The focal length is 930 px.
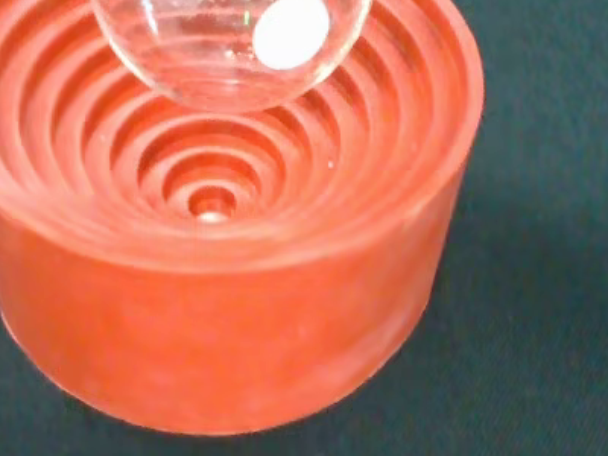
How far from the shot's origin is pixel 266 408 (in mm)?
165

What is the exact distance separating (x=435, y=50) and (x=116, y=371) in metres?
0.080

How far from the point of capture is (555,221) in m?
0.208

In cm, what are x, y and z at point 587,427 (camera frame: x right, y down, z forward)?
(5.2, 3.7, 17.9)

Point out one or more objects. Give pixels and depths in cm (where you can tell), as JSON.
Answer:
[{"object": "red stand", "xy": [207, 212]}, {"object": "round-bottom flask", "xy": [230, 3], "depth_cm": 14.0}]

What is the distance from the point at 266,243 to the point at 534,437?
0.069 m

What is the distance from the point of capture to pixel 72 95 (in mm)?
172

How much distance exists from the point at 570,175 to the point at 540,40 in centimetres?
4.6

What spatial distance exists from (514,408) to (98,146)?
0.092 m

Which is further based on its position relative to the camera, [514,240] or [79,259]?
[514,240]

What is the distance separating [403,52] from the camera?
0.174 metres

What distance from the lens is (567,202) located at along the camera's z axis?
0.694ft

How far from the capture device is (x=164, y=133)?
0.595ft

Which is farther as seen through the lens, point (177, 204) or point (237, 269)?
point (177, 204)

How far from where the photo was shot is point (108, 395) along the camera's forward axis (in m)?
0.164

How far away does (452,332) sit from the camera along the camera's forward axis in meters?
0.189

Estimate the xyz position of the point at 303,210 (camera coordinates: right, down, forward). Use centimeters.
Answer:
(0.0, -0.3, 16.0)

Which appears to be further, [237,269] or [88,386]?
[88,386]
